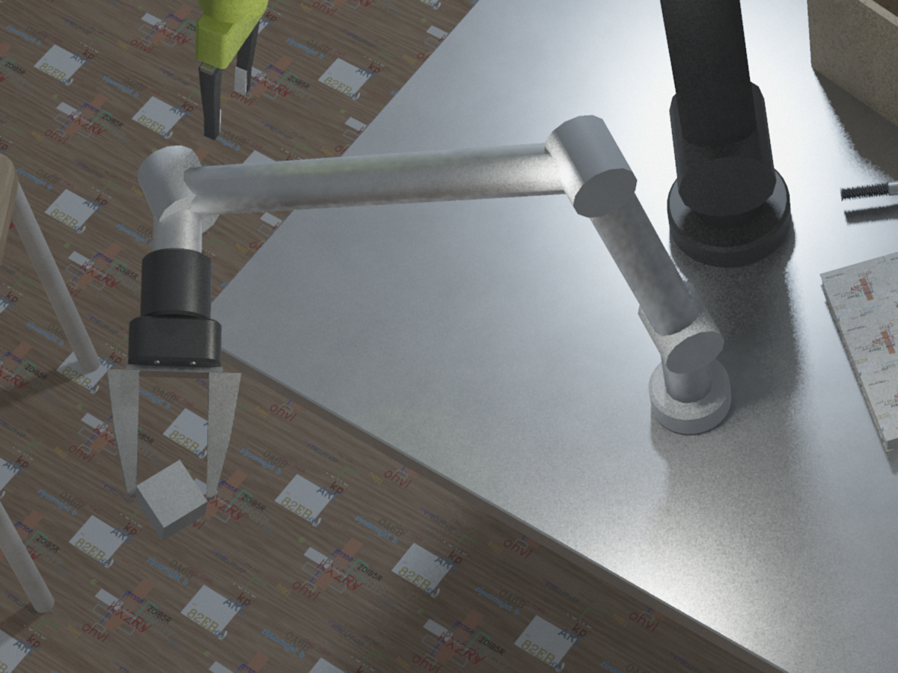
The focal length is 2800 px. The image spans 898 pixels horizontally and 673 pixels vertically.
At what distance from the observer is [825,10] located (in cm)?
296.4

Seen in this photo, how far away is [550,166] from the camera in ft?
8.154

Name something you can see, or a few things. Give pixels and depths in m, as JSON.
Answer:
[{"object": "block", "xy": [170, 500], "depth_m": 2.609}]

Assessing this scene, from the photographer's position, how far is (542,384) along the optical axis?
2.894 meters

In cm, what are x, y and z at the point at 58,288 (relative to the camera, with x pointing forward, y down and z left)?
(376.3, -6.5, 52.4)

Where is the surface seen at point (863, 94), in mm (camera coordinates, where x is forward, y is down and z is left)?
(3023, -261, -447)

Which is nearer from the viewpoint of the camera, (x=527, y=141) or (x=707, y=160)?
(x=707, y=160)

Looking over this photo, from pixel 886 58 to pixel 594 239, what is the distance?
360 mm

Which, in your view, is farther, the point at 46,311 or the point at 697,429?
the point at 46,311

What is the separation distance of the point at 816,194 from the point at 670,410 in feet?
1.072

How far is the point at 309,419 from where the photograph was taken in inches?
150.77

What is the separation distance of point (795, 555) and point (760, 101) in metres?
0.473

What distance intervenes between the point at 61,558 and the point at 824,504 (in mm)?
1343

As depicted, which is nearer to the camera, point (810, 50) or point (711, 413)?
point (711, 413)

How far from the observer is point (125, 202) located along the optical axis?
4.089 m

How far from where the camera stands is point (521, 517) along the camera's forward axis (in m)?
2.809

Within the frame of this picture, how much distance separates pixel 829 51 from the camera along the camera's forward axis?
3.019 m

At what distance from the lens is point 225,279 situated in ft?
13.071
